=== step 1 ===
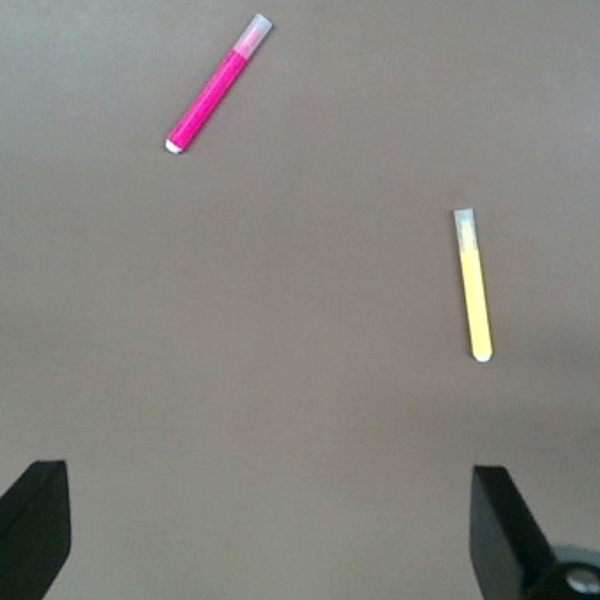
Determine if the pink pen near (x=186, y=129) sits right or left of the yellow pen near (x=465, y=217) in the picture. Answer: Left
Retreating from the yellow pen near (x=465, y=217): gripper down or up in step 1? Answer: Down
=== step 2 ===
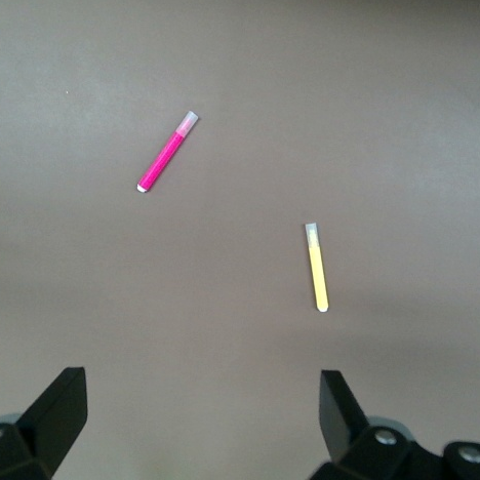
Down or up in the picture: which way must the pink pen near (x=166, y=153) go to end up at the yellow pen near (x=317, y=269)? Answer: Down
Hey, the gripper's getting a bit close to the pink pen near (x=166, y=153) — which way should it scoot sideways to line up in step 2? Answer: Left
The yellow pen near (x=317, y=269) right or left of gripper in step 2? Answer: Right
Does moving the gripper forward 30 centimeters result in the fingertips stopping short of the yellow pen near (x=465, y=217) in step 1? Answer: Yes
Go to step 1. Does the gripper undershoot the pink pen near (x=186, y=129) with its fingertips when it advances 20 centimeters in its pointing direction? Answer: Yes
